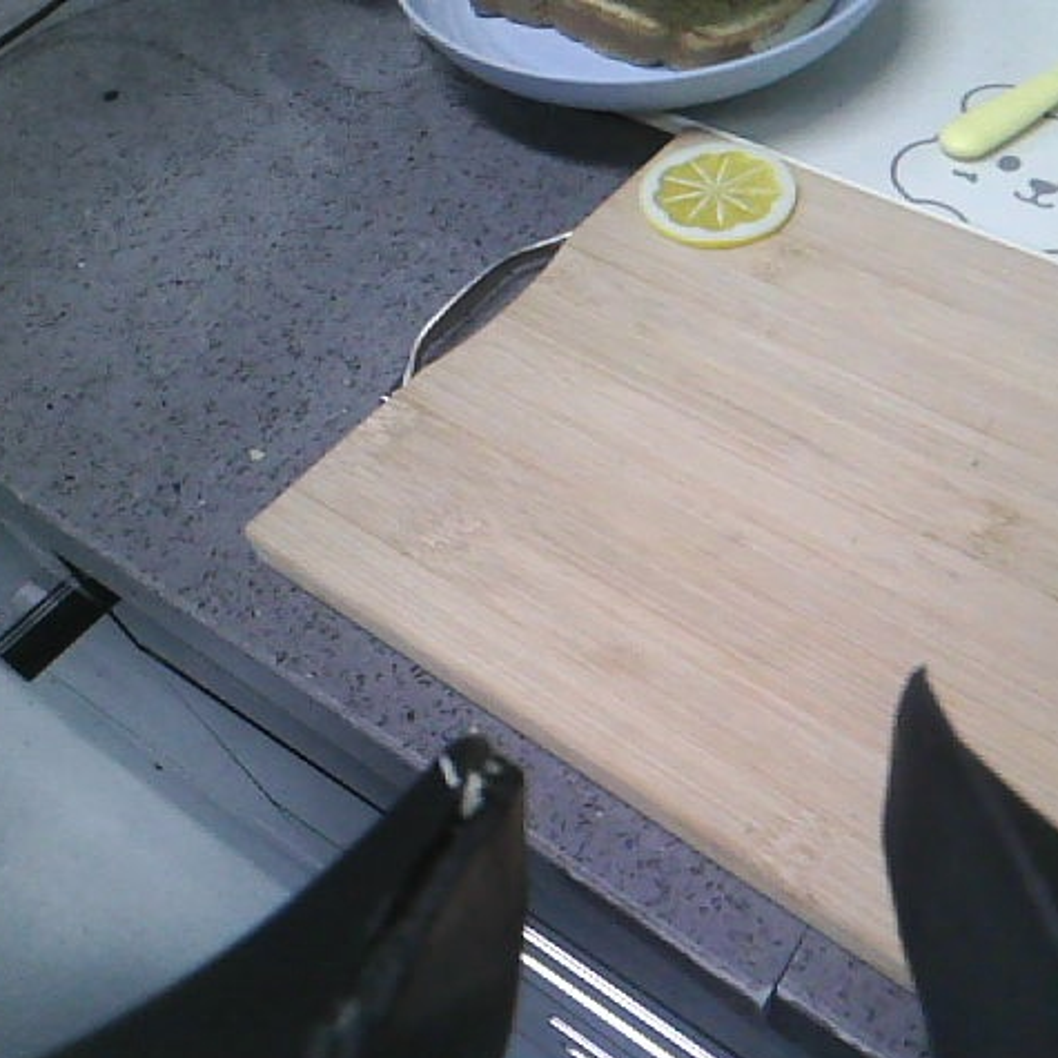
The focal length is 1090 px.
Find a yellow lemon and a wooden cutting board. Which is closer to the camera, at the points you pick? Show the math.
Yellow lemon: at (713, 194), depth ≈ 40.9 cm
Wooden cutting board: at (713, 491), depth ≈ 33.2 cm
Compare the depths: 33.2 < 40.9
Answer: wooden cutting board
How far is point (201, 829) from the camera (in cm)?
114.9
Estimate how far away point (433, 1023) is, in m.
0.074
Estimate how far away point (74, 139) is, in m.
0.475
